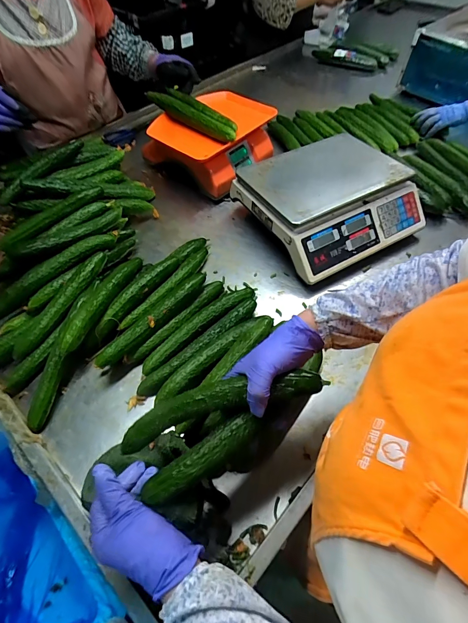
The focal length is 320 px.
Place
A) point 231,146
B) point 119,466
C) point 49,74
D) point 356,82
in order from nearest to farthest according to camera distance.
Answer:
point 119,466
point 231,146
point 49,74
point 356,82

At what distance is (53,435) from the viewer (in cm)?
50.3

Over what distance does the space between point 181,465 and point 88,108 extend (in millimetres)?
1040

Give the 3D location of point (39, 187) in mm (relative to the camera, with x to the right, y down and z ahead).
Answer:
(-415, -265, 690)

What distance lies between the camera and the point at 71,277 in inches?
23.46

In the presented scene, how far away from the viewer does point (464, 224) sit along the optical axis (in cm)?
75.4

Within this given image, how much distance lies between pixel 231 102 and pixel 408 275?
757 mm

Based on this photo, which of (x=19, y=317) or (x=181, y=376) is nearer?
(x=181, y=376)

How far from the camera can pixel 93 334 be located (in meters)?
0.580

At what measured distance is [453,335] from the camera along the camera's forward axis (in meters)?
0.225

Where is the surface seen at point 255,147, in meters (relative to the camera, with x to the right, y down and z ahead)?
(0.056, -0.424, 0.836)

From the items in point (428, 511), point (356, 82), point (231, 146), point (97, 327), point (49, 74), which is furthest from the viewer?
point (356, 82)

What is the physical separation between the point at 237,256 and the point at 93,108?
67.7cm

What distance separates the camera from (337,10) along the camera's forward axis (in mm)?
1222

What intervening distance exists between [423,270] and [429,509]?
279mm

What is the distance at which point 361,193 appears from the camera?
0.655m

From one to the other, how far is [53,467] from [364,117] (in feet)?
3.743

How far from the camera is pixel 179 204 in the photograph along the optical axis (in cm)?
82.6

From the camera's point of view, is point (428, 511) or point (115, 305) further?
point (115, 305)

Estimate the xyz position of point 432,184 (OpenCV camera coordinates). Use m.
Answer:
(0.485, -0.312, 0.790)

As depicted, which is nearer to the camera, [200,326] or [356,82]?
[200,326]

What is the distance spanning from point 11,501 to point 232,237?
0.685m

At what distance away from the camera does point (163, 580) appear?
30.5 cm
